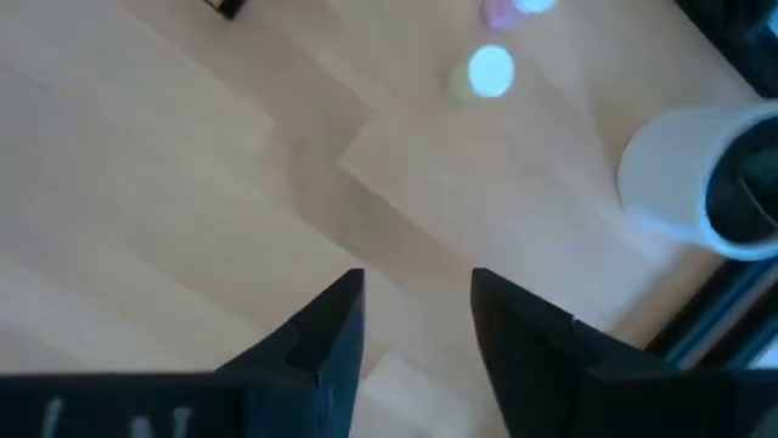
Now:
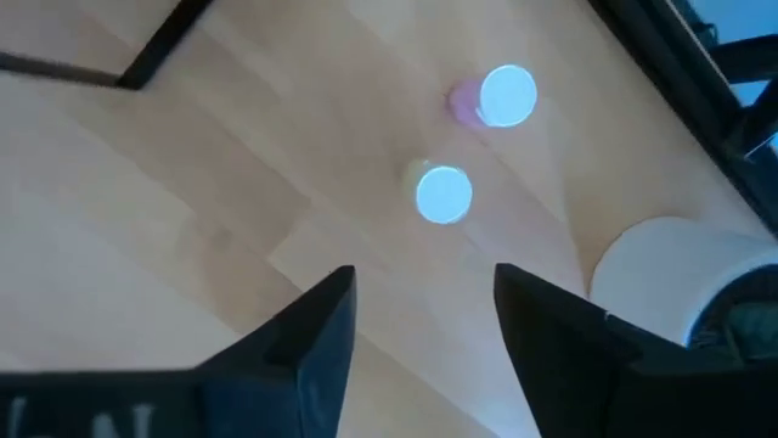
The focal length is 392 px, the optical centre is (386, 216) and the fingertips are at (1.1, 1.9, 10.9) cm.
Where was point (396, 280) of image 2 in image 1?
[447, 174]
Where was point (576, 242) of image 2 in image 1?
[601, 136]
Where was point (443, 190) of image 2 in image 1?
[490, 65]
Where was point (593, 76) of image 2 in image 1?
out of view
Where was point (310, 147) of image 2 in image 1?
[369, 61]
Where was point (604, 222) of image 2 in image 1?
[624, 114]
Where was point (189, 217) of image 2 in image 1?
[273, 131]
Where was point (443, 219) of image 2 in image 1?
[490, 92]
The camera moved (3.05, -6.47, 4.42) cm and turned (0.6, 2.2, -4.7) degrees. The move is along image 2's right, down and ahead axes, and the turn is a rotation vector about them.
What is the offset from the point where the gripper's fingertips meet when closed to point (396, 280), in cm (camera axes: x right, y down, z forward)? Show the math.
Same point in image 1: (447, 174)
Lens distortion: small
With the camera's turn undone = (447, 174) rotated by (-0.6, -2.2, 4.7) degrees = (435, 183)
Parallax in y = 183 - 280 = -97 px
Pixels from centre = 183 - 216 = -33 px
Depth = (focal length * move down - pixels from centre * move ahead) / parallax = (392 * (-6.47) - (-33) * 4.42) / (-97) = (-2536.24 - (-145.86)) / (-97) = -2390.38 / (-97) = 24.6 cm
Right of the camera = (x - centre x) * depth / focal length = (396 - 386) * 24.6 / 392 = 0.6 cm
Down from the camera = (y - centre y) * depth / focal length = (280 - 216) * 24.6 / 392 = 4.0 cm
From the fingertips = (right, down, depth) - fingertips = (0.6, 4.0, 24.6) - (1.1, 1.9, 10.9) = (-0.5, 2.1, 13.7) cm
If I closed now, would that point be between the fingertips? no
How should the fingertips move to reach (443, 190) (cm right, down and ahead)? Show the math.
Same point in image 1: (490, 65)
Lens distortion: small
With the camera's turn undone = (490, 65) rotated by (-0.6, -2.2, 4.7) degrees = (485, 79)
Parallax in y = 79 - 190 = -111 px
Pixels from centre = 79 - 216 = -137 px
Depth = (focal length * move down - pixels from centre * move ahead) / parallax = (392 * (-6.47) - (-137) * 4.42) / (-111) = (-2536.24 - (-605.54)) / (-111) = -1930.7 / (-111) = 17.4 cm
Right of the camera = (x - centre x) * depth / focal length = (443 - 386) * 17.4 / 392 = 2.5 cm
Down from the camera = (y - centre y) * depth / focal length = (190 - 216) * 17.4 / 392 = -1.2 cm
From the fingertips = (right, down, depth) - fingertips = (2.5, -1.2, 17.4) - (1.1, 1.9, 10.9) = (1.4, -3.1, 6.5) cm
If I closed now, would that point be between the fingertips? no
